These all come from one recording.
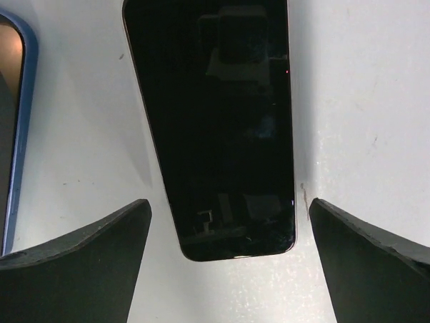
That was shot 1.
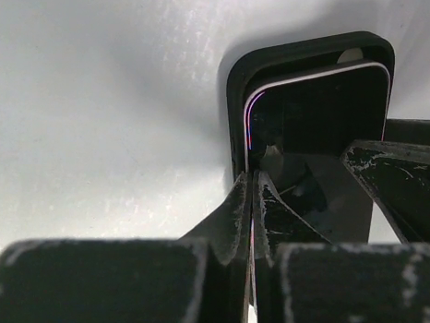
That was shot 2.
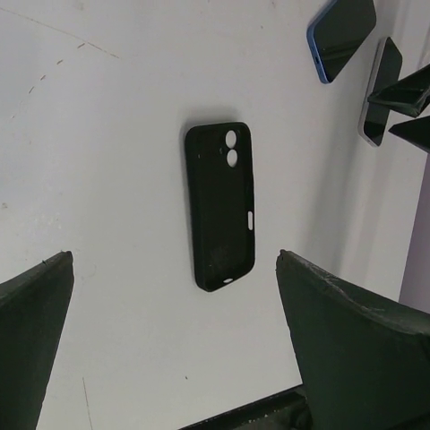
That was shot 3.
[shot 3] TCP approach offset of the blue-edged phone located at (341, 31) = 358 mm
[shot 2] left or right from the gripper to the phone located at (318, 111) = right
